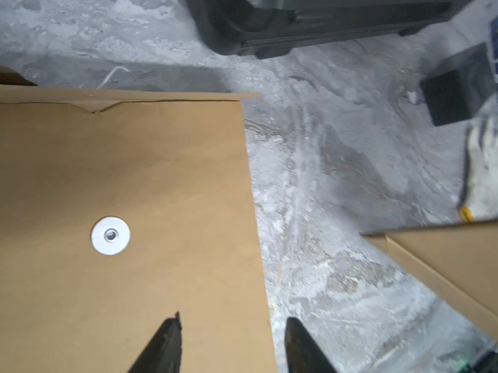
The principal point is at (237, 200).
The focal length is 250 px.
Query: Quick one: the white round disc relative to the gripper fingertips, in centimetres, axes x forward, y right, z up?
Result: (8.0, -8.6, 2.3)
